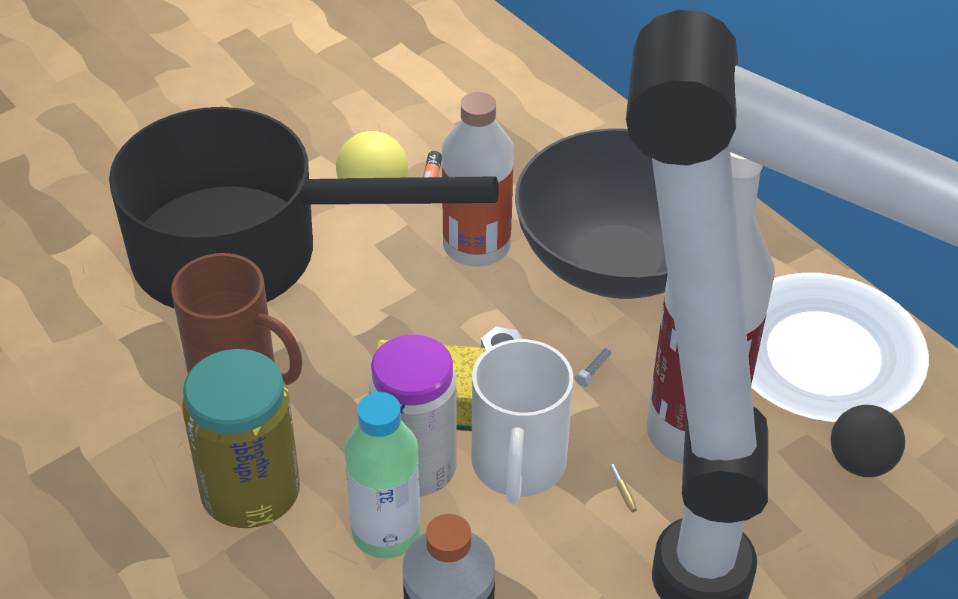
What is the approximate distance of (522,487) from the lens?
1168 mm

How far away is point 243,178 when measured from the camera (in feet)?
4.63

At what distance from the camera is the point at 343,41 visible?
5.196 feet

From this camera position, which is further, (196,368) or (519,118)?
(519,118)

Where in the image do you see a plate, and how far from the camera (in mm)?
(837, 347), 1283 mm

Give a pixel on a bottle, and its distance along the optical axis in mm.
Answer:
[448,563], 1000 mm

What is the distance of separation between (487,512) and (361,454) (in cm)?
14.8

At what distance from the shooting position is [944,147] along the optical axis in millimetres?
1512

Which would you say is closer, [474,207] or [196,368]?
[196,368]

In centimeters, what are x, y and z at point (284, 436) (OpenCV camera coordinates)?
(-14.2, 10.0, 110.3)

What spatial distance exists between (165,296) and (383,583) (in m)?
0.35

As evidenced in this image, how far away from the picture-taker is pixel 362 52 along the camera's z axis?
157.1 centimetres

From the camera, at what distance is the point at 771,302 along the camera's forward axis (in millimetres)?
1310

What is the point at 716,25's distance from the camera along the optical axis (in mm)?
801

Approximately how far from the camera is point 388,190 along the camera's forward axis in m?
1.26

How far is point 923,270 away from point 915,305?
51mm

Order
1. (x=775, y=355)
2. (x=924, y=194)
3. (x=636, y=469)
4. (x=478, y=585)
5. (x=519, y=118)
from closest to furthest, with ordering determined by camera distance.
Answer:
(x=924, y=194), (x=478, y=585), (x=636, y=469), (x=775, y=355), (x=519, y=118)

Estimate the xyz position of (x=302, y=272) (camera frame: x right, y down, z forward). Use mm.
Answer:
(-157, -24, 1343)

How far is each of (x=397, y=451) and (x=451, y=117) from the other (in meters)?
0.52
